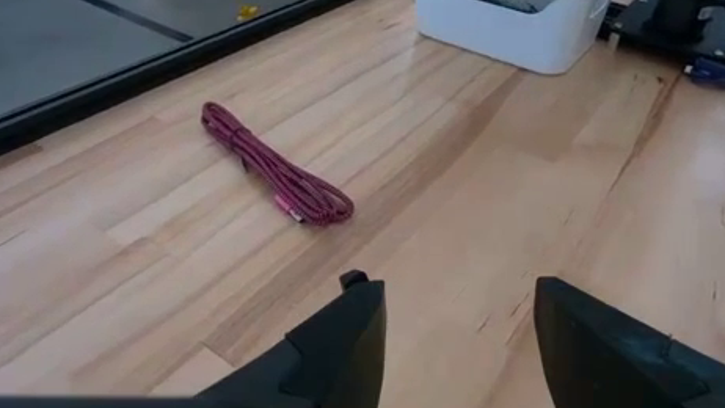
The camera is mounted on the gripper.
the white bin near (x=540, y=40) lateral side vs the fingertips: right
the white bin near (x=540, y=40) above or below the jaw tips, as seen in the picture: above
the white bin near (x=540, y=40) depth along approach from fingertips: 424 mm
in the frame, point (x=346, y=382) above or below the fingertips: below
